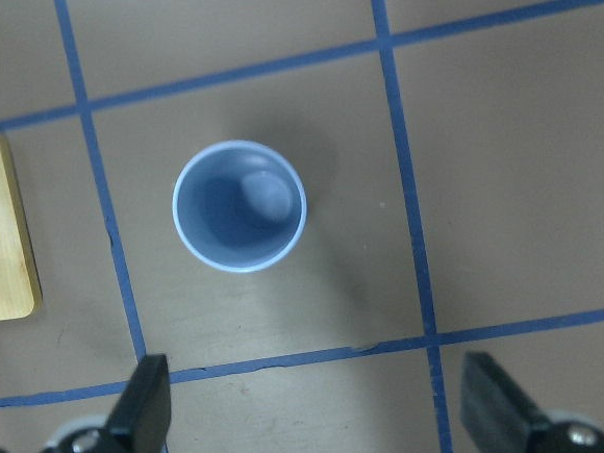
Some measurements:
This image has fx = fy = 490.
The distance separating the cup from the fingertips is 24.4 centimetres.
